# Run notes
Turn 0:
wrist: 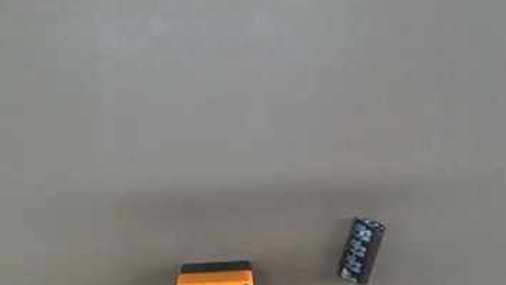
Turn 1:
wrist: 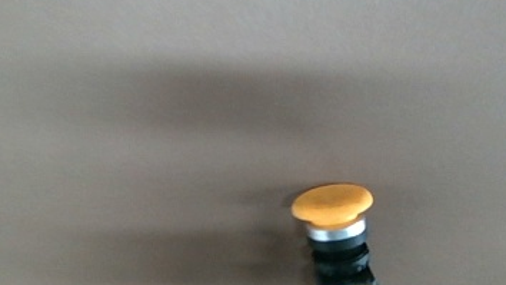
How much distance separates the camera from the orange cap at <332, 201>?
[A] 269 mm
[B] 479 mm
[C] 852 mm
A
